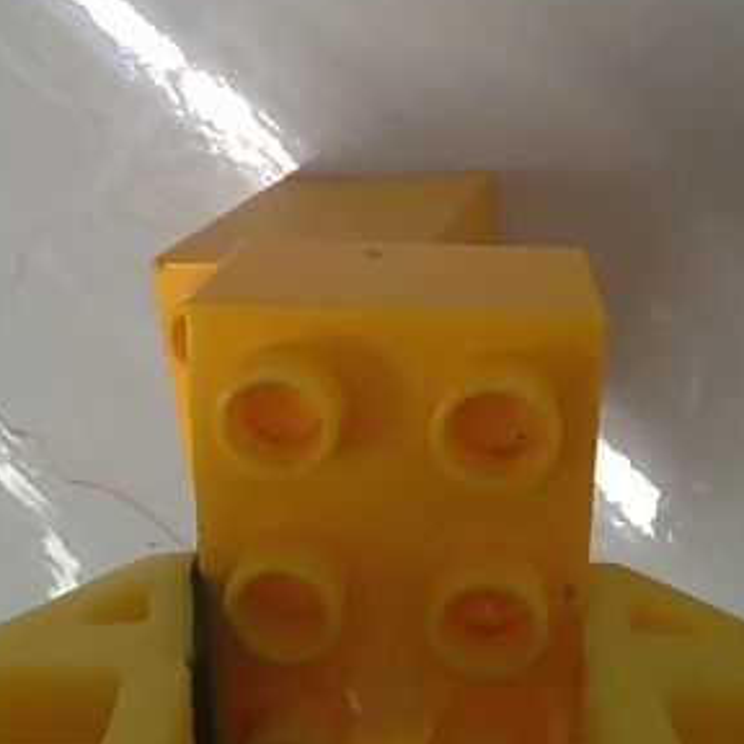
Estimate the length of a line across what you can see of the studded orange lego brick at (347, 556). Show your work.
Physical size ≈ 3.0 cm
Edge pixels: (200, 556), (587, 556)
Size in pixels = 587 - 200 = 387 px
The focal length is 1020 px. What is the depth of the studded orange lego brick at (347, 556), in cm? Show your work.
Depth = focal length * physical size / size in pixels = 1020 * 3.0 / 387 = 7.9 cm
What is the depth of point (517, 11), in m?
0.130
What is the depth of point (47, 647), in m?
0.074
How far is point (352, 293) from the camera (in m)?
0.078
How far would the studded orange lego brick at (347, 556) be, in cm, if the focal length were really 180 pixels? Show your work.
Depth = focal length * physical size / size in pixels = 180 * 3.0 / 387 = 1.4 cm
